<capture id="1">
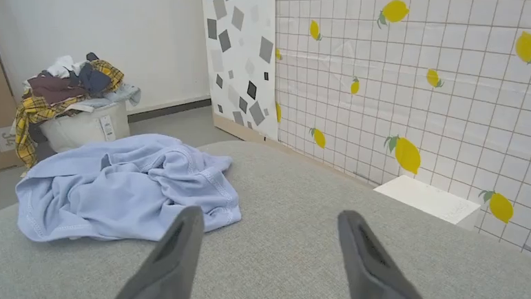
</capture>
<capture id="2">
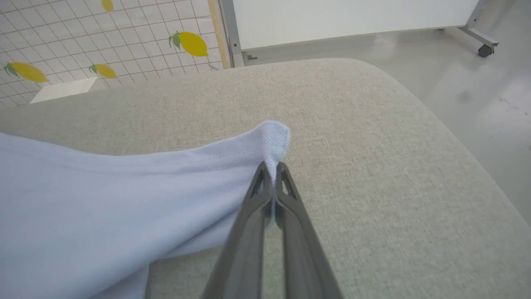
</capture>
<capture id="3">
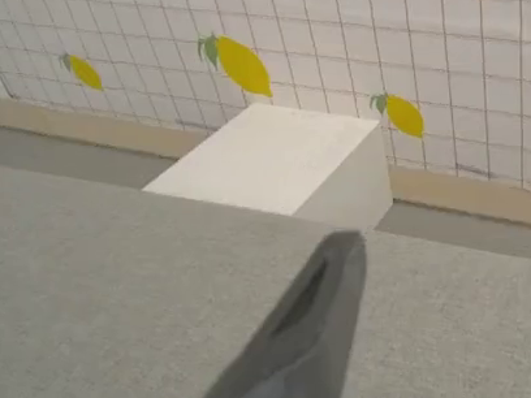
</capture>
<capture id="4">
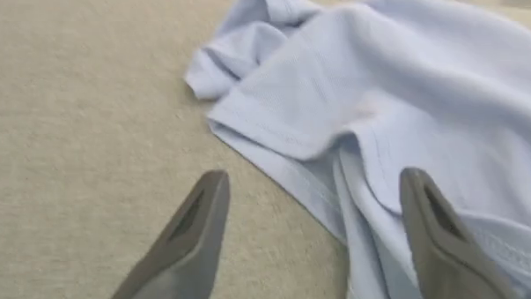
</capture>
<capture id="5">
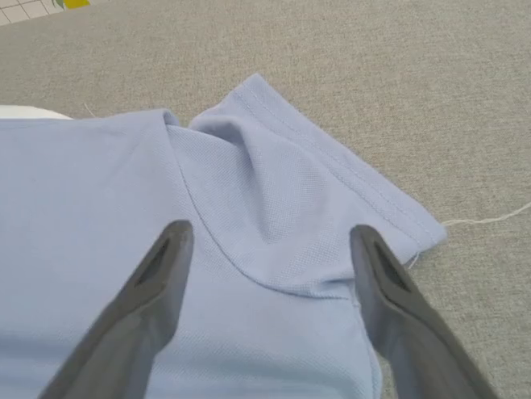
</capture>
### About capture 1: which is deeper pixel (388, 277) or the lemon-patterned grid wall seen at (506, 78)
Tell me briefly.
The lemon-patterned grid wall seen at (506, 78) is further away.

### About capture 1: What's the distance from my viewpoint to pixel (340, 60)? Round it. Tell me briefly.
About 4 ft from the camera.

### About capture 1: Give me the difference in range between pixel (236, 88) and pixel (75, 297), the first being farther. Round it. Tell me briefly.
Around 4 ft, I think.

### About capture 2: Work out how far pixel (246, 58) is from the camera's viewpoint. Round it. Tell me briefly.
3 ft from the camera.

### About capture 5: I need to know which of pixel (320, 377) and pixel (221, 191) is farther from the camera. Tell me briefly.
I'd go with pixel (221, 191).

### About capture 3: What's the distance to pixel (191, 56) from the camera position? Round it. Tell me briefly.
I'd estimate 3 ft.

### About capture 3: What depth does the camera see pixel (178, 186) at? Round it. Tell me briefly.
Maybe 3 ft.

